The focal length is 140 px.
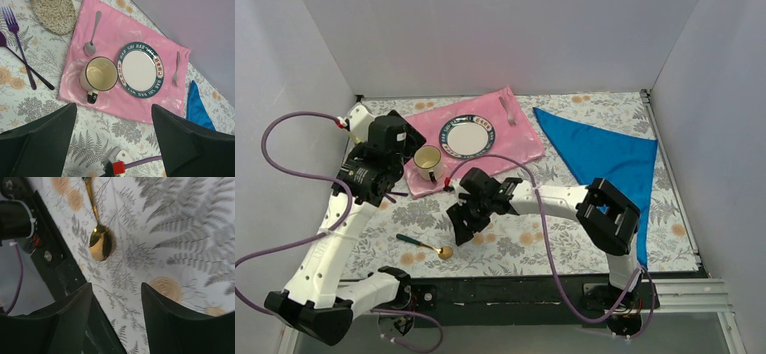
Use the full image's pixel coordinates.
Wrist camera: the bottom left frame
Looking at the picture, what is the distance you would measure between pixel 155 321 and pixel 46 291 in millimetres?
303

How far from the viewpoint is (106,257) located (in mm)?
196

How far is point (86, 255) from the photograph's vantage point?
0.742ft

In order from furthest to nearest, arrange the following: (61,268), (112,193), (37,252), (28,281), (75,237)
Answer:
1. (28,281)
2. (37,252)
3. (61,268)
4. (75,237)
5. (112,193)

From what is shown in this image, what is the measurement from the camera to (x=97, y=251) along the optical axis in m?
0.193

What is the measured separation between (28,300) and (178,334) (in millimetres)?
440

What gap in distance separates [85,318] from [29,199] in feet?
0.813

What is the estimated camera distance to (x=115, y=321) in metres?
0.237

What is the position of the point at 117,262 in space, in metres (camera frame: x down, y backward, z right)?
(-0.007, -0.199, 0.000)

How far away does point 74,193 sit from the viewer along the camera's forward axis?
0.666 ft

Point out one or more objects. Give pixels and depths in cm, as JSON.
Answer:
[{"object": "spoon bowl", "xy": [100, 243], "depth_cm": 18.9}]

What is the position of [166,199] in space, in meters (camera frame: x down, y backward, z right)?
(-0.068, -0.144, 0.049)

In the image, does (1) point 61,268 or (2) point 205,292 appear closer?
(2) point 205,292

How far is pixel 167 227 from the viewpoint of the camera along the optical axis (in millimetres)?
152

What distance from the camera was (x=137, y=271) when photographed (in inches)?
7.38

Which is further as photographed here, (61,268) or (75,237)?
(61,268)

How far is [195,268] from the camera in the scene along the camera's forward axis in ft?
0.490

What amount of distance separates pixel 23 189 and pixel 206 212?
0.951 feet
